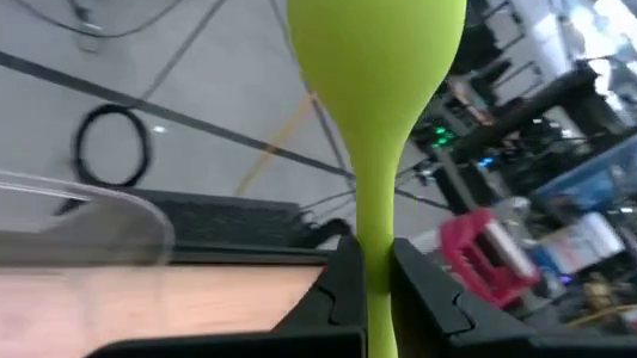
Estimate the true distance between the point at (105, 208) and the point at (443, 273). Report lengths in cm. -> ~25.2 centimeters
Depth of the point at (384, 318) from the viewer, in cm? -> ~9.2 centimeters
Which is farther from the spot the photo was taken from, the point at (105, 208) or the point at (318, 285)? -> the point at (105, 208)
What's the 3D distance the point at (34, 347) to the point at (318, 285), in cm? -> ~30.1 centimeters
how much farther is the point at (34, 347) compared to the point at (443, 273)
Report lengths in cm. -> ~19.8 centimeters
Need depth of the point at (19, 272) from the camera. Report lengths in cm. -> ~29.8 centimeters
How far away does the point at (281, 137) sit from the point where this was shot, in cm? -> ~258.6 centimeters
